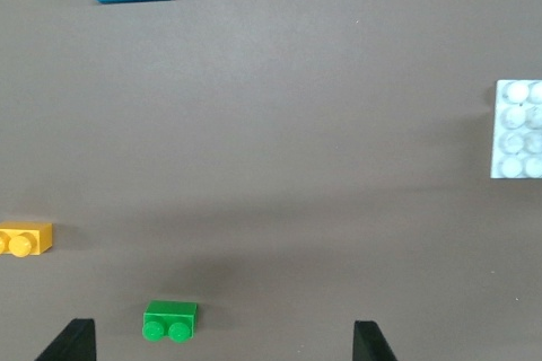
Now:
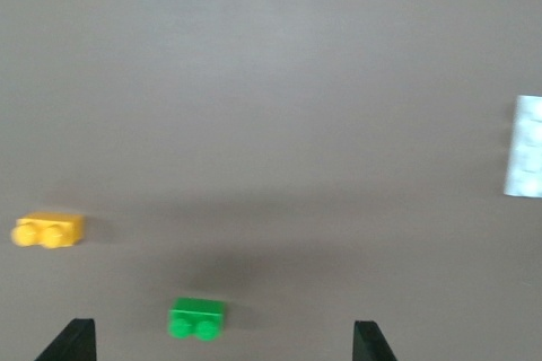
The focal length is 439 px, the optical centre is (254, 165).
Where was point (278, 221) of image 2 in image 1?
[247, 221]
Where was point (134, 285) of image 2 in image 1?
[107, 291]
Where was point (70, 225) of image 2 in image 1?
[40, 233]
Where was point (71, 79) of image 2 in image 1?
[35, 88]
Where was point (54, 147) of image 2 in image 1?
[21, 156]
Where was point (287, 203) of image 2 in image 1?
[255, 202]
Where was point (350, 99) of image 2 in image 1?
[312, 98]
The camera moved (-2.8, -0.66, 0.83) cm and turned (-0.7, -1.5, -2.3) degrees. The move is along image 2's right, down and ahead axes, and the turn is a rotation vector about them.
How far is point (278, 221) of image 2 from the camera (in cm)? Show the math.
In image 1: (247, 221)
Lens distortion: small
Without the rotation = (247, 221) rotated by (0.7, 1.5, 2.3) degrees = (256, 215)
Shift in x = 256 - 278 = -22 px
Pixels from centre = 256 - 254 = 2 px
Depth = (focal length × move right - pixels from centre × move ahead) / shift = (439 × (-2.8) - 2 × 0.83) / (-22) = (-1229.2 - 1.66) / (-22) = -1230.86 / (-22) = 55.9 cm
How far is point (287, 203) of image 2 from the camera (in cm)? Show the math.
In image 1: (255, 202)
Lens distortion: small
Without the rotation = (255, 202) rotated by (0.7, 1.5, 2.3) degrees = (265, 197)
Shift in x = 265 - 287 = -22 px
Pixels from centre = 265 - 254 = 11 px
Depth = (focal length × move right - pixels from centre × move ahead) / shift = (439 × (-2.8) - 11 × 0.83) / (-22) = (-1229.2 - 9.13) / (-22) = -1238.33 / (-22) = 56.3 cm
